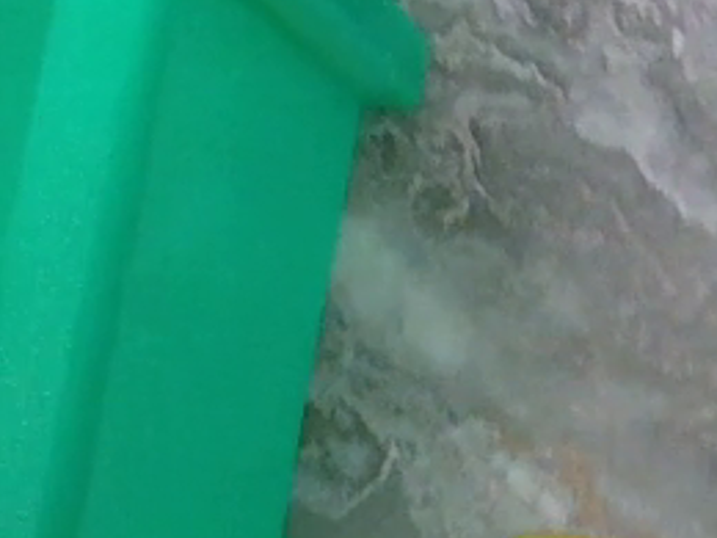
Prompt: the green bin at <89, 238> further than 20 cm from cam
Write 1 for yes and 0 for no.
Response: 0

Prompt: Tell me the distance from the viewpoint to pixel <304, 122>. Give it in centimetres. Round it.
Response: 13 cm.

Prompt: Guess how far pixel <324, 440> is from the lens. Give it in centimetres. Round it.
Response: 16 cm.

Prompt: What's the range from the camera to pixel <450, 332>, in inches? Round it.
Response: 6 in.

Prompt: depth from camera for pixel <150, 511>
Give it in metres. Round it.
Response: 0.11 m.

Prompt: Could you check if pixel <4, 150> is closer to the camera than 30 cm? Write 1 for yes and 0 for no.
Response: 1

